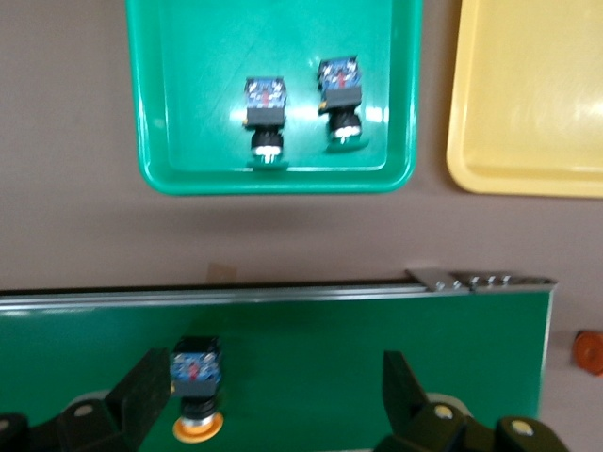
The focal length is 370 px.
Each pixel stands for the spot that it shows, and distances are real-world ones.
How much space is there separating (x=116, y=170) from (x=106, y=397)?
286mm

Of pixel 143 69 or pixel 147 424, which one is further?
pixel 143 69

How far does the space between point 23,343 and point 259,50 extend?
32.6 centimetres

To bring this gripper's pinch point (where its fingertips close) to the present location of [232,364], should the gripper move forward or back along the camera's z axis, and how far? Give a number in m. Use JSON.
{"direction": "forward", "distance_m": 0.149}

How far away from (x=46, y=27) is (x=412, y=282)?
0.42m

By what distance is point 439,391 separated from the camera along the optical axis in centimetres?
32.8

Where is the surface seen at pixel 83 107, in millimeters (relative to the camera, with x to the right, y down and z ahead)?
(-207, -112, 339)

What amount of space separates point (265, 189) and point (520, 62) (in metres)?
0.27

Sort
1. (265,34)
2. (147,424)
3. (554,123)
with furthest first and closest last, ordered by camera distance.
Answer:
(554,123) > (265,34) > (147,424)

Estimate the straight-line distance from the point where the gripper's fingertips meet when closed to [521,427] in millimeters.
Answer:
97

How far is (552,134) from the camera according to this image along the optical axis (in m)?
0.36

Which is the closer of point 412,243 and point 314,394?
point 314,394

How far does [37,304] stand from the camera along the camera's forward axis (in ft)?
0.98

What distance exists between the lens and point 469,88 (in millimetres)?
347

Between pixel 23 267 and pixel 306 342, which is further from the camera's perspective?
pixel 23 267

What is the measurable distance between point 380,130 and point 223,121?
0.15 meters

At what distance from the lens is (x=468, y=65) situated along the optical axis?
12.47 inches

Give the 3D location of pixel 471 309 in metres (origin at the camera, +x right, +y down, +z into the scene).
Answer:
(0.146, 0.071, 0.316)

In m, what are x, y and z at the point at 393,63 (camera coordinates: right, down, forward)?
(0.083, -0.153, 0.337)

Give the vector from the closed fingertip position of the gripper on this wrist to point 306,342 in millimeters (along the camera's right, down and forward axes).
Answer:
(13, 39, 149)

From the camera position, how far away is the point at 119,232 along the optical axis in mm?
362

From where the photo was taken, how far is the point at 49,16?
32.3 cm

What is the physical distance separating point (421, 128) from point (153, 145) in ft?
0.83

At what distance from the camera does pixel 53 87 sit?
0.33m

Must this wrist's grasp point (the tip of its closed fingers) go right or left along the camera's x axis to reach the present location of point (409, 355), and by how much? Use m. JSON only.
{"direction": "right", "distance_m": 0.104}

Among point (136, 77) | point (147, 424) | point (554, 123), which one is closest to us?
point (147, 424)

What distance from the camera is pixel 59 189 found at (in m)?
0.35
